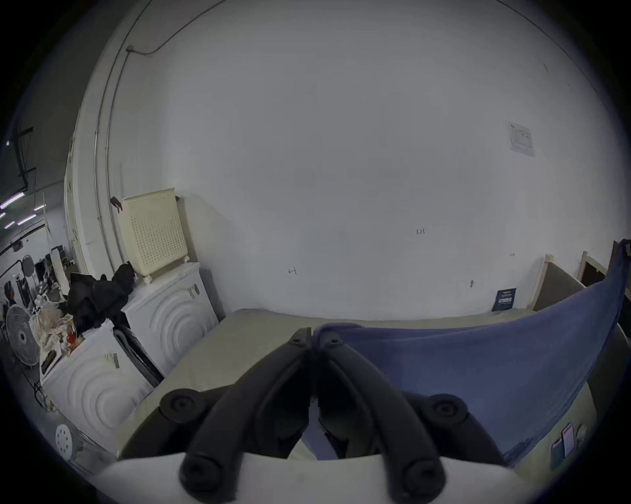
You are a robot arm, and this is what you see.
Pixel (257, 224) is at a depth of ninety-four centimetres.
The real-world distance between pixel (447, 206) and the cream perforated basket at (152, 231) is approximately one hundred fifty-three centimetres.
Measured in 3D, the distance from pixel (193, 178) to pixel (160, 264) is fifty-six centimetres.
